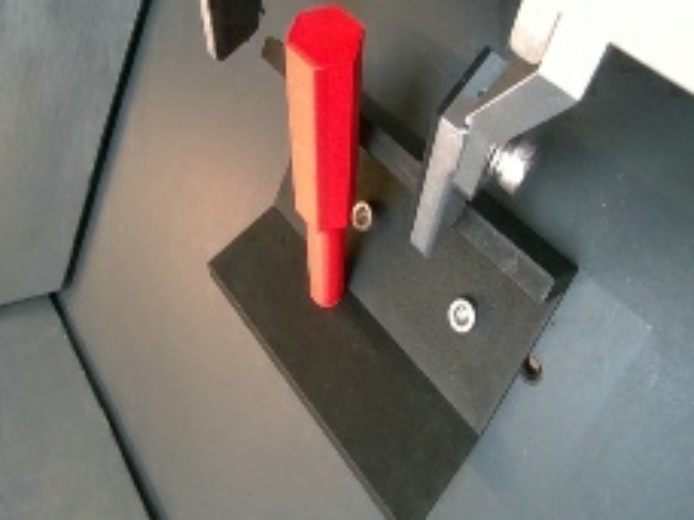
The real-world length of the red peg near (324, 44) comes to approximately 9.8 cm.
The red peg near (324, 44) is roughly 1.9 cm across.
